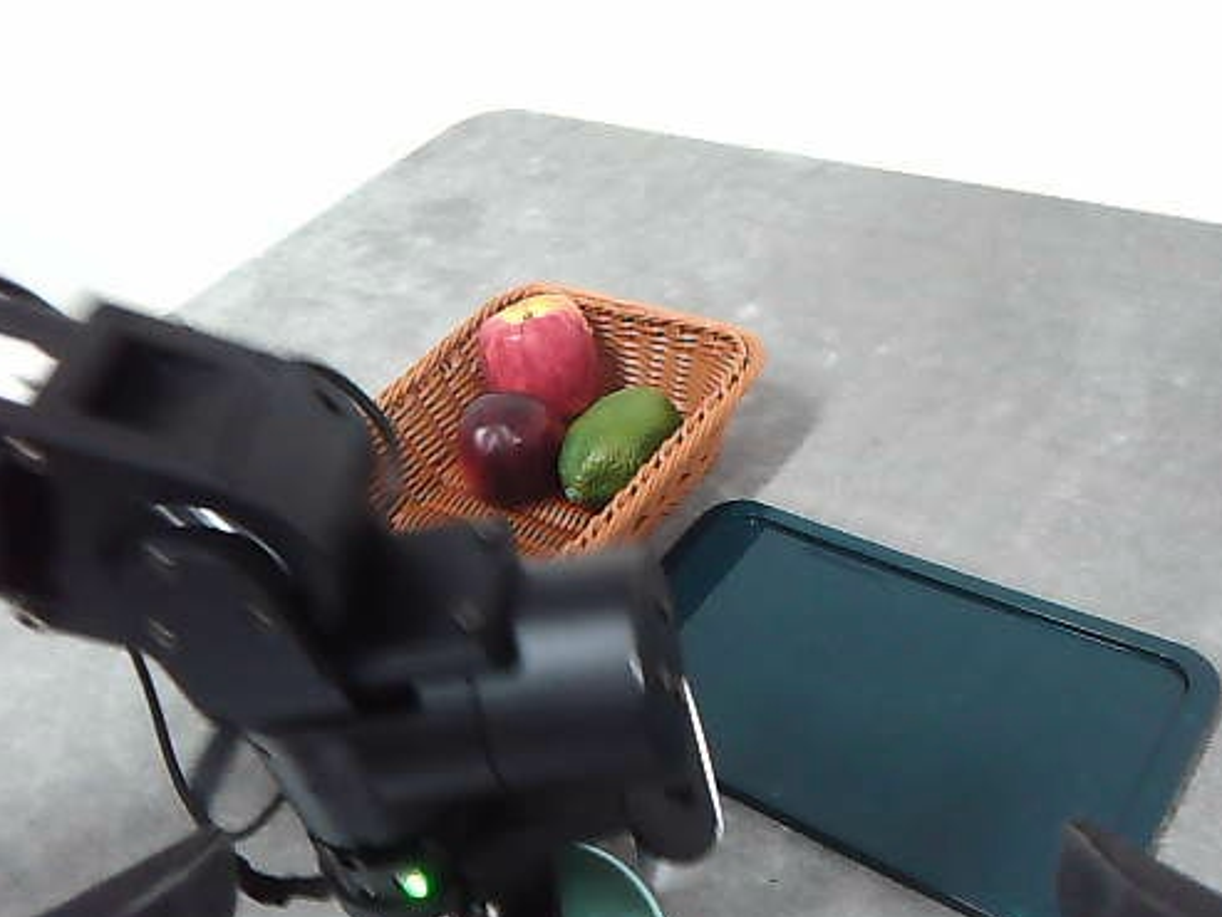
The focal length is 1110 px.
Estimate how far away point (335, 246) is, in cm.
91.6
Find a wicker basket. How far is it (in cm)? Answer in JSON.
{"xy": [705, 360], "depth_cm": 64.1}
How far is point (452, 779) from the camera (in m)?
0.281
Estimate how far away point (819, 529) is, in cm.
59.2
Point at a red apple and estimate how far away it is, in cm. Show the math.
Pixel: (534, 345)
Endpoints: (485, 372), (594, 348)
Size in pixels = √((594 − 485)² + (372 − 348)²) = 112 px
Physical size ≈ 6.5 cm
Distance = focal length × physical size / size in pixels = 1110 × 6.5 / 112 = 64.4 cm
